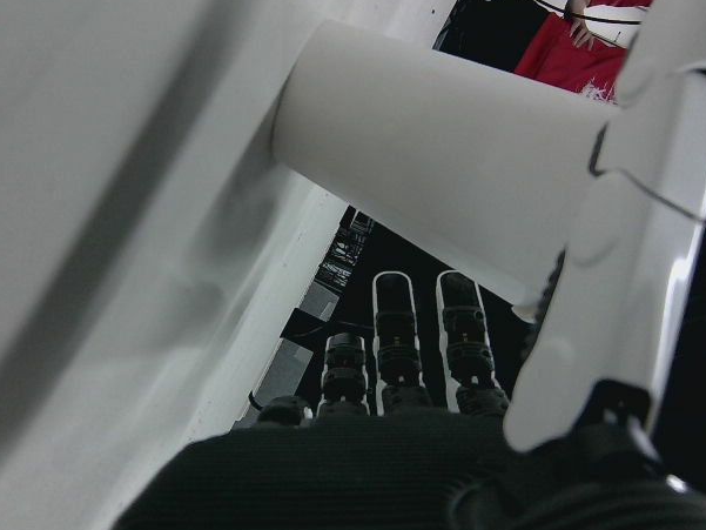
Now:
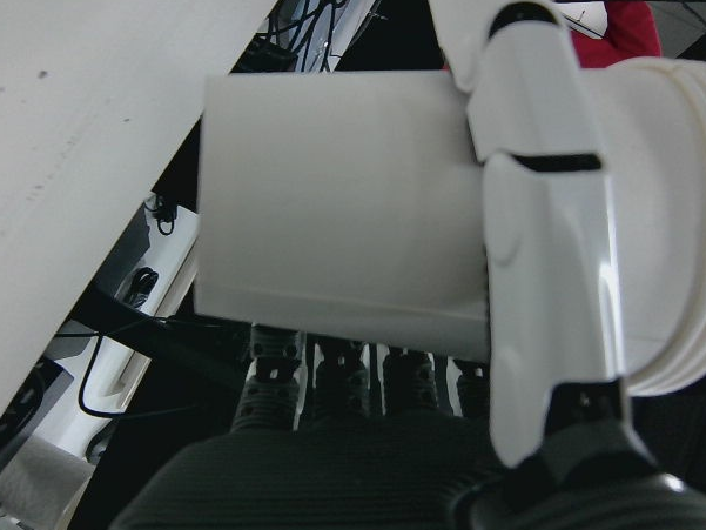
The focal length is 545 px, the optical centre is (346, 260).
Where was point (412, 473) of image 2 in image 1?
on the gripper
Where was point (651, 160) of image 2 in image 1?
out of view
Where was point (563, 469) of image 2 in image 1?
on the gripper
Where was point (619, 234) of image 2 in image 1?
out of view
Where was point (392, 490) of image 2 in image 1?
on the gripper
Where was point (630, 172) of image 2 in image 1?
out of view
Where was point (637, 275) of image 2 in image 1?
out of view
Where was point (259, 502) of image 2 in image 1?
on the gripper
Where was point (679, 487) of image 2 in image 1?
on the gripper
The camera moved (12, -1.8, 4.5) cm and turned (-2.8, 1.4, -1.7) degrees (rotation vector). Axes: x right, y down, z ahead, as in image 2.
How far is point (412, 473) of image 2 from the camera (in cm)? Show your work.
Same point in image 1: it moves with the camera, so can't triangulate
Estimated depth ≈ 10.2 cm
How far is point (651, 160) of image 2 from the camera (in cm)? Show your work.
Same point in image 1: out of view, so can't triangulate
Estimated depth ≈ 10.5 cm
